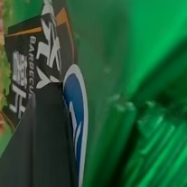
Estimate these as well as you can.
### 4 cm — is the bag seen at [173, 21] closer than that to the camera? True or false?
false

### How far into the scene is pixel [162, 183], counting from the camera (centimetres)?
about 6.6 cm

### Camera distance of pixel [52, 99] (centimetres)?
about 8.3 cm

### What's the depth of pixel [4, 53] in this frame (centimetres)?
about 14.4 cm

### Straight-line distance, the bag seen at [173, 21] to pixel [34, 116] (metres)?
about 0.035 m

